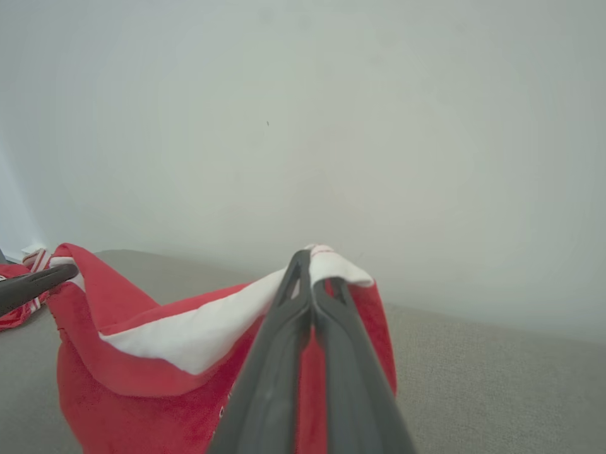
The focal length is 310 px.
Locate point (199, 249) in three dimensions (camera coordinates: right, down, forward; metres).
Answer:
(-0.269, 0.059, 0.826)

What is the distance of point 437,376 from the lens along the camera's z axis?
0.32 metres

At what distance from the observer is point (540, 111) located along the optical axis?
41.3 cm

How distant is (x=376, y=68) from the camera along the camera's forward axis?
1.615 ft

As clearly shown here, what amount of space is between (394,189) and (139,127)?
24.01 inches

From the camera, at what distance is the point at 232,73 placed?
0.61 meters

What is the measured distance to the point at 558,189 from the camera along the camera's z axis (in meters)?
0.43

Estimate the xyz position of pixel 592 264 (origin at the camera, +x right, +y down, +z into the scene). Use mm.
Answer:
(457, 58, 441)

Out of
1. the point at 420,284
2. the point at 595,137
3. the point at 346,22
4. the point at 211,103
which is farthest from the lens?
the point at 211,103

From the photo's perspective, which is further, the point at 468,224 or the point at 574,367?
the point at 468,224

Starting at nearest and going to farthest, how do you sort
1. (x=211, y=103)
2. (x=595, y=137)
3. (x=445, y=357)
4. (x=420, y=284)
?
(x=445, y=357)
(x=595, y=137)
(x=420, y=284)
(x=211, y=103)

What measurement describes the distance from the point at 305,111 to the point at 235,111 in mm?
154

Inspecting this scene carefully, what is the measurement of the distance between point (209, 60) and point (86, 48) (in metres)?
0.35

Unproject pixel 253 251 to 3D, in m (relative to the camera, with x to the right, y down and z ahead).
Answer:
(-0.116, 0.059, 0.744)

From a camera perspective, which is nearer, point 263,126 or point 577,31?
point 577,31

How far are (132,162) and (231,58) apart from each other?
1.310 ft

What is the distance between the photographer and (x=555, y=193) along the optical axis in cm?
43.7

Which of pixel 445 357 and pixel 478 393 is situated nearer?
pixel 478 393

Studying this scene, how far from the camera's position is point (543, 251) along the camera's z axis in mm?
468

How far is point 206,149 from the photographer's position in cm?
70.2

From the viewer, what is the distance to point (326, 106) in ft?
1.81

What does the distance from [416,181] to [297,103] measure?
0.26 m

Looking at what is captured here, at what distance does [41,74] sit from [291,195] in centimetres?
76.5
